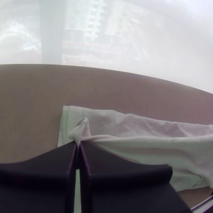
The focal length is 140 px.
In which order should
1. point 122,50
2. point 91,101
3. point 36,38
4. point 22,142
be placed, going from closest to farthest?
point 22,142, point 91,101, point 36,38, point 122,50

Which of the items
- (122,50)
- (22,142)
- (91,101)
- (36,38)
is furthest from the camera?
(122,50)

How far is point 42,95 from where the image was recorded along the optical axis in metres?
0.240

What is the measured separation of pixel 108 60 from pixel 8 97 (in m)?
0.425

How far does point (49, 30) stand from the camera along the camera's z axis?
38.8 centimetres

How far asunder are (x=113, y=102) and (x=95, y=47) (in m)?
0.306

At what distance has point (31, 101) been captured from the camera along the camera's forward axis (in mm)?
227

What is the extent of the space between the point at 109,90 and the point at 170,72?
51.3cm

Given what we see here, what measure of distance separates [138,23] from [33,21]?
37.0 cm

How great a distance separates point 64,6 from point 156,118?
412mm

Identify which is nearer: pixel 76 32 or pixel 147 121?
pixel 147 121

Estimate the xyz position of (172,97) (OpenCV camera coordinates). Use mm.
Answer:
(189, -24, 355)

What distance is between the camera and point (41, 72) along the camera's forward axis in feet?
0.872

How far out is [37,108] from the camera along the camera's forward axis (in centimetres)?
22.4

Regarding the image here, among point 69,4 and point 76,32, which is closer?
point 69,4

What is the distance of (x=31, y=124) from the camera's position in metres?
0.207

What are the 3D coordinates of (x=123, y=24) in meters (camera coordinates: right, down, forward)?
(0.076, -0.292, 0.427)

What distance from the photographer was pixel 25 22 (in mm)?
329

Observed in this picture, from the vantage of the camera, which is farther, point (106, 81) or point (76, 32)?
point (76, 32)

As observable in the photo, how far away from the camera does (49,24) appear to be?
1.205 feet

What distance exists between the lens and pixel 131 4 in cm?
36.4

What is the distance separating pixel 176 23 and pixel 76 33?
414mm

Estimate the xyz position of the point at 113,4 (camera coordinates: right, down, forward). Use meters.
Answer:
(0.043, -0.332, 0.358)
